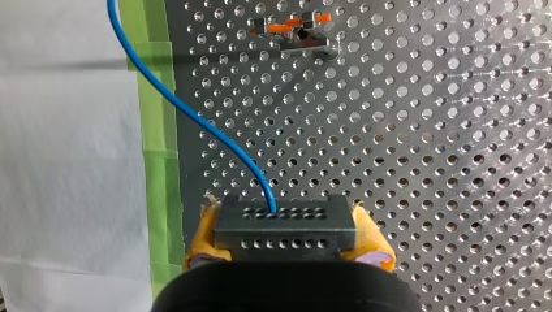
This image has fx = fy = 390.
The connector at (284, 220) is at a depth of 11.4 cm.
The distance between the lens and point (69, 141) is 44.2 cm.
The real-world distance between the connector at (284, 220) and the perforated desk at (423, 161) is approximately 26.4 cm.
The distance from the camera to the green tape at (156, 130) exceeds that to point (276, 216) by 28.7 cm.
Comparing how far point (473, 30) and point (320, 172) are from the camera, the nearer is point (473, 30).
